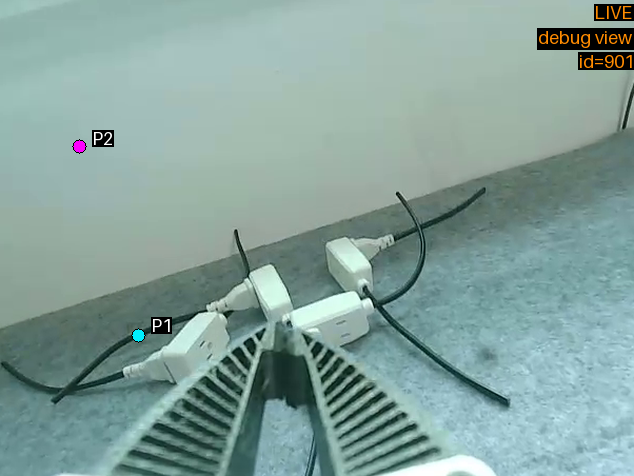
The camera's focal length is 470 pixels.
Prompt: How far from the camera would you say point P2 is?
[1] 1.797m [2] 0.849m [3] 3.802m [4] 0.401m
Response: 4

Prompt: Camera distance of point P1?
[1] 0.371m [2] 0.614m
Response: 1

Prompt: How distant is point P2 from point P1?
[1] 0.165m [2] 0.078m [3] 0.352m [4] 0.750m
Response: 1

